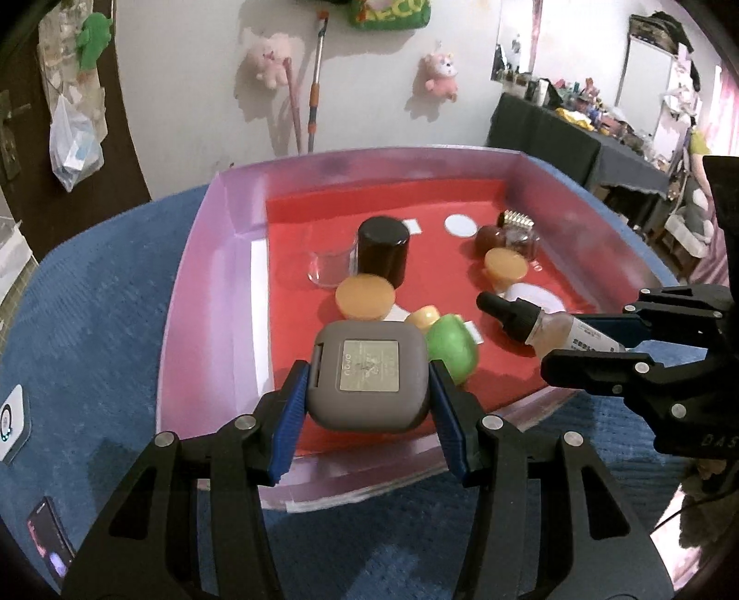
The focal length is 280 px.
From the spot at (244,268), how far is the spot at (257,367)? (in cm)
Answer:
9.2
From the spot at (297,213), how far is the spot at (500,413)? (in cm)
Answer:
22.1
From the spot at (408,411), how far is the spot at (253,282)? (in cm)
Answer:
16.1
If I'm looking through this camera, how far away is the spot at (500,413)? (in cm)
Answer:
14.4
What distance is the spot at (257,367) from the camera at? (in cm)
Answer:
16.3
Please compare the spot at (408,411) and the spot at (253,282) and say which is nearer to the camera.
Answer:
spot at (408,411)
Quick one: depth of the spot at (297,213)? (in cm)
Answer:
24.1
